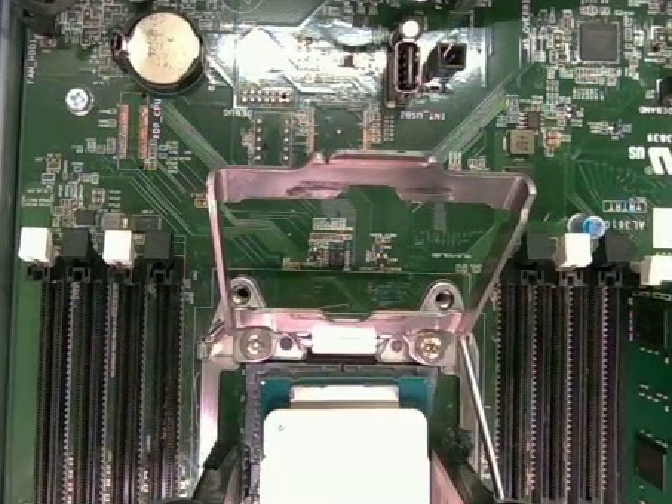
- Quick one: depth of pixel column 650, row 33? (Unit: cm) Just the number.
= 17.2
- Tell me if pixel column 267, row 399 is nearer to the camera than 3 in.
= nope
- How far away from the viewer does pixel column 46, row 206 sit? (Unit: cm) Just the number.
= 15.9
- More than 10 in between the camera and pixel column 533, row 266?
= nope
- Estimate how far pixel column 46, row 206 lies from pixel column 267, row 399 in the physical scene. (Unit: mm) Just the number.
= 81
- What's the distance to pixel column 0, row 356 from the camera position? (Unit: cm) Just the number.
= 15.4
